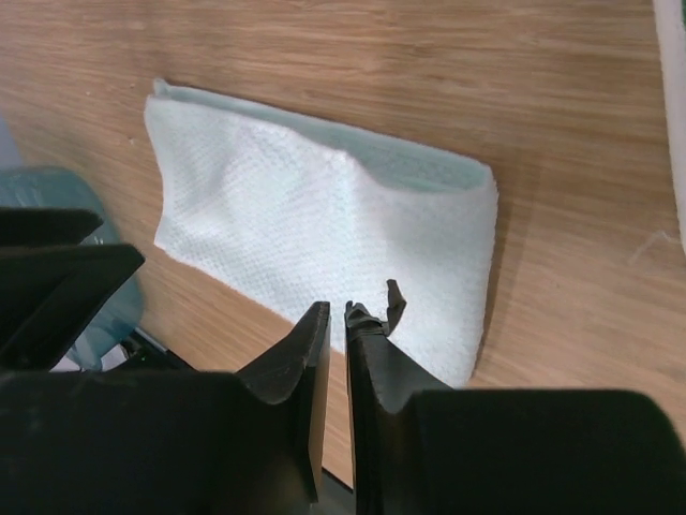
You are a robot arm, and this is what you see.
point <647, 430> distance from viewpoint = 32 mm.
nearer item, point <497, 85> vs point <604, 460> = Point <604, 460>.
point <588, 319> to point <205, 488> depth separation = 131 mm.
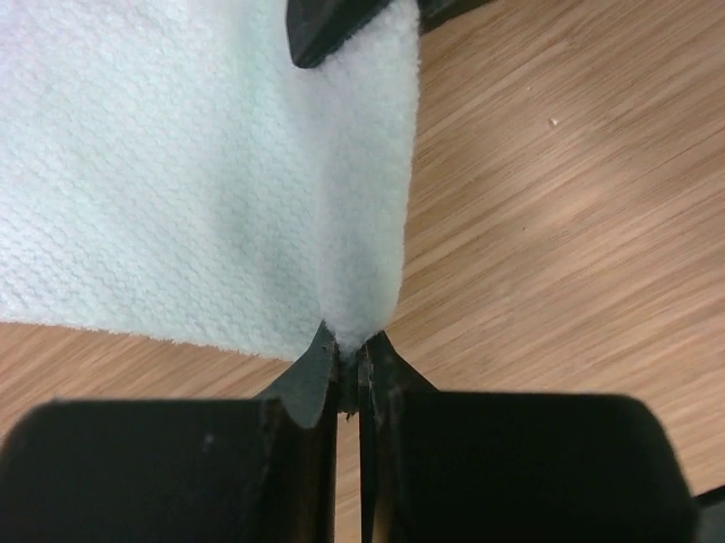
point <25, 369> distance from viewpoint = 186 mm.
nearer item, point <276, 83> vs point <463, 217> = Point <276, 83>.
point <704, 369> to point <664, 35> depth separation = 22 mm.
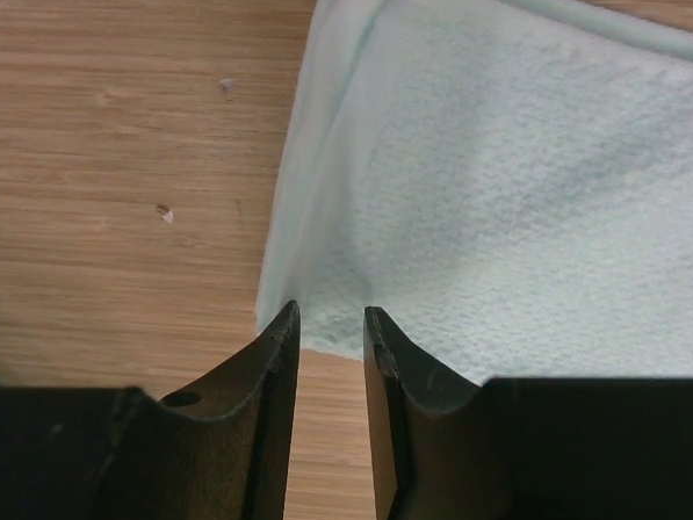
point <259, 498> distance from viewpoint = 72 mm.
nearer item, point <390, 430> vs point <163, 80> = Point <390, 430>.
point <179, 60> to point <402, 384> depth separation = 48 mm.
